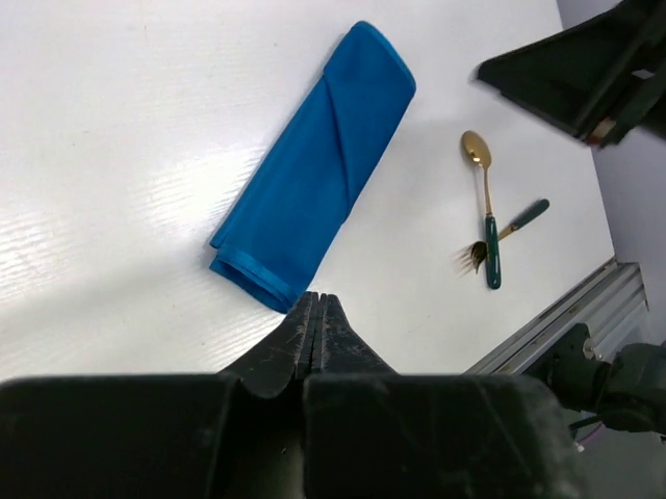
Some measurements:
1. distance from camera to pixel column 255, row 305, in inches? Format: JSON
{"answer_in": 12.4}
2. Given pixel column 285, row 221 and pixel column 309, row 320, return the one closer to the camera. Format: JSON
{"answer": "pixel column 309, row 320"}
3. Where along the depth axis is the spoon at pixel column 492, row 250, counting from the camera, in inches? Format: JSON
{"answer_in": 18.1}
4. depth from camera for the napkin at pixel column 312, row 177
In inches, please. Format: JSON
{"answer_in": 12.8}
